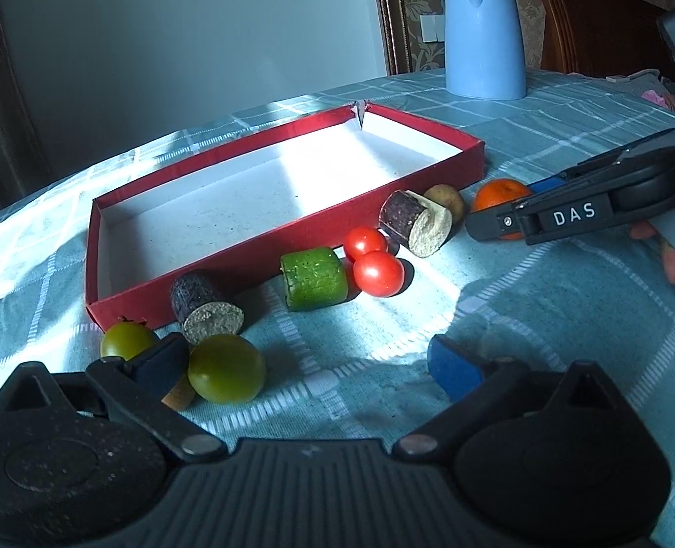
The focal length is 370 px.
### What's the distance between the spot at (333, 336) and the green fruit at (226, 368)? Reply in plain English.
I'd say 6.3 centimeters.

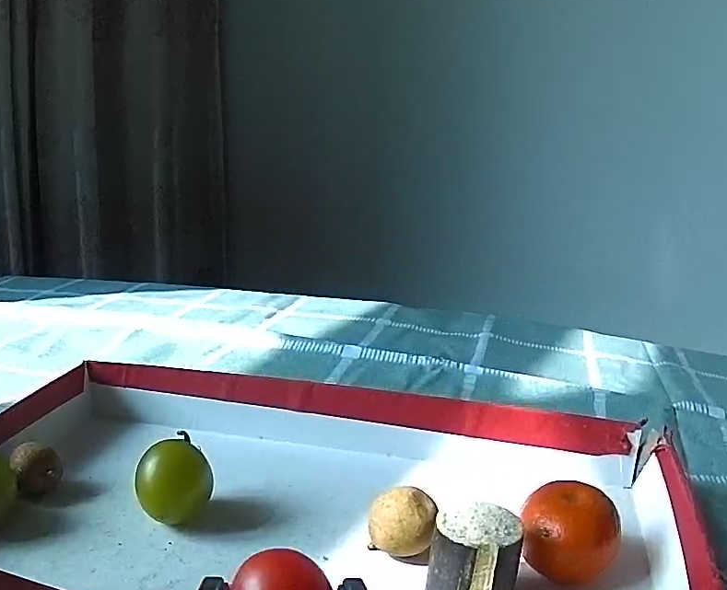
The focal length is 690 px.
### What's the distance between the orange at (570, 533) and the red tray at (695, 545)? Reply in plain English.
I'd say 5.2 centimeters.

